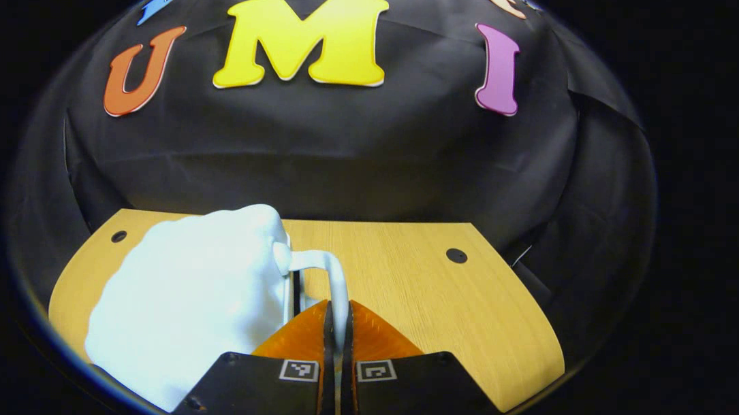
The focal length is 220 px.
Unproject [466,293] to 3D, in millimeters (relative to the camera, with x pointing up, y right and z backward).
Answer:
(-183, 191, -353)

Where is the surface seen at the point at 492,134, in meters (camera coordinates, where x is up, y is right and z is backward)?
(0.205, 0.313, -0.448)

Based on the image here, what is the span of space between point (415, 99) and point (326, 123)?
0.188 metres

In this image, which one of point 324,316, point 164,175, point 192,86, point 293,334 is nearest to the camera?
point 293,334

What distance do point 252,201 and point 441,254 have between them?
450mm

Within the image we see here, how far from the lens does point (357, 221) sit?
0.529 m

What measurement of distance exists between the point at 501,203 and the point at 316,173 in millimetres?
533

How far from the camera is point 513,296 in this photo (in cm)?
34.5

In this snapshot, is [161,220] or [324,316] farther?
[161,220]

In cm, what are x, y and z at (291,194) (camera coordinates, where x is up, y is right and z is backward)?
(3.4, -17.1, -45.6)

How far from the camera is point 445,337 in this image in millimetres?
265

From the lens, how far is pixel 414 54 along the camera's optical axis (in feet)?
1.066

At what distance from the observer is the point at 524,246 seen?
1.909 feet

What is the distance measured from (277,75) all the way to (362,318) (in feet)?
1.444

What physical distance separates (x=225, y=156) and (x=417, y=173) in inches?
16.88

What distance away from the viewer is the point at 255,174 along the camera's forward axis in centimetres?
41.1

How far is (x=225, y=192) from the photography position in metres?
0.417

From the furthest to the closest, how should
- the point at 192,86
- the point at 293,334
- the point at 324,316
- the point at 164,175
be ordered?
the point at 164,175
the point at 192,86
the point at 324,316
the point at 293,334

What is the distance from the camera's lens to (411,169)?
18.47 inches

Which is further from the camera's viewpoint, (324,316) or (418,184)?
(418,184)

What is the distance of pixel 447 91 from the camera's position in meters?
0.377

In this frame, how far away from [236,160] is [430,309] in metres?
0.498

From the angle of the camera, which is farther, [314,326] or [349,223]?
[349,223]
